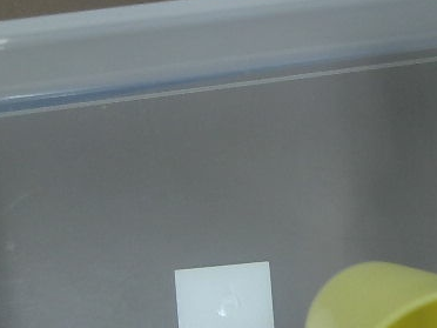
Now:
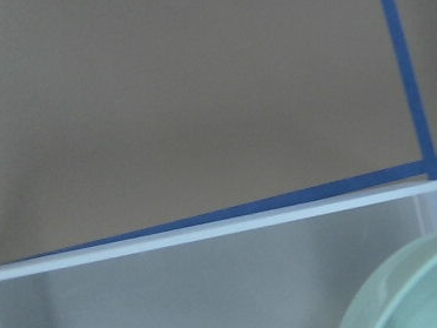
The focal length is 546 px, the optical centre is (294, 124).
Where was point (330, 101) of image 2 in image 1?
out of view
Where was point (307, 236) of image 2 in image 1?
[333, 104]
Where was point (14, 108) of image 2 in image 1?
out of view
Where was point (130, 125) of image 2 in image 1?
out of view
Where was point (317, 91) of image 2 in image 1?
out of view
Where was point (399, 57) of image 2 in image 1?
out of view
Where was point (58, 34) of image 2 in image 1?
out of view
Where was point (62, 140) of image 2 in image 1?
out of view
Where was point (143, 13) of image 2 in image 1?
out of view
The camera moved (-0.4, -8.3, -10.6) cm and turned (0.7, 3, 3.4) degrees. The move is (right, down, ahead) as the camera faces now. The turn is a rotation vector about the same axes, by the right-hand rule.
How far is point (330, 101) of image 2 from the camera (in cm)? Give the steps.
In image 1: out of view, so can't triangulate
Estimated depth ≈ 37.6 cm
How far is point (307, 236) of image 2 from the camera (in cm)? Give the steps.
In image 1: (333, 104)
Lens distortion: small
With the camera's turn undone = (333, 104) rotated by (-0.7, -3, -3.4) degrees = (303, 109)
Shift in y = 109 - 236 = -127 px
Pixels from centre = 109 - 124 = -15 px
Depth = (focal length · move down - pixels from centre · move ahead) / shift = (546 · (-8.3) - (-15) · (-10.6)) / (-127) = (-4531.8 - 159) / (-127) = -4690.8 / (-127) = 36.9 cm
